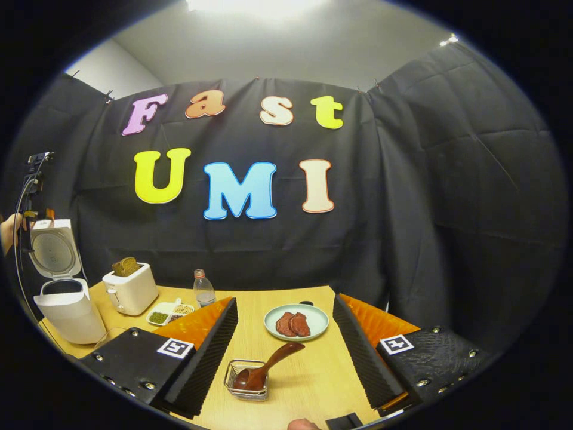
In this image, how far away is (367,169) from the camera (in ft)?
3.05

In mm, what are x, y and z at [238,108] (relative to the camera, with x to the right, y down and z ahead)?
(-254, -647, 861)

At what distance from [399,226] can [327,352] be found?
682mm

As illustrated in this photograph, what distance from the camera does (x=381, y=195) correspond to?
2.954 feet

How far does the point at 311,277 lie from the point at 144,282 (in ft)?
2.46

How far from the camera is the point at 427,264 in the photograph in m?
0.60

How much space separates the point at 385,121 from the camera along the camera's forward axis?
2.921 ft

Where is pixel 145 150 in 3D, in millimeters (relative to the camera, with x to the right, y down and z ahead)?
(-745, -396, 757)

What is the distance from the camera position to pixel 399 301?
0.64 meters

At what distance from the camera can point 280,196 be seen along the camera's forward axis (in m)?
0.88

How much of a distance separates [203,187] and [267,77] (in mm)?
893

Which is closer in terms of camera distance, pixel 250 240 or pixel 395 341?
pixel 395 341

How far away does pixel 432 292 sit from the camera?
1.780 feet

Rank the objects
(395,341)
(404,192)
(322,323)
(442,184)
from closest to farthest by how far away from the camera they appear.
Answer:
(395,341) < (322,323) < (442,184) < (404,192)

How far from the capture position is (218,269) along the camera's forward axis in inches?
33.13

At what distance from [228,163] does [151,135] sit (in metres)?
0.51

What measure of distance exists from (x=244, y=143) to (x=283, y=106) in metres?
0.34

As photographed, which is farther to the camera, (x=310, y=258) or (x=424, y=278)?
(x=310, y=258)

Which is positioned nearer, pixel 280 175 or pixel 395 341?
pixel 395 341

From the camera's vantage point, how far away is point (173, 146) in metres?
0.80

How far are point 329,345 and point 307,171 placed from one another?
81.2 cm

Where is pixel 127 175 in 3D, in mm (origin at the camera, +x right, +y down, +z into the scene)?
(-846, -248, 739)

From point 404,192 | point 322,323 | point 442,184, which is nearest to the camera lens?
point 322,323
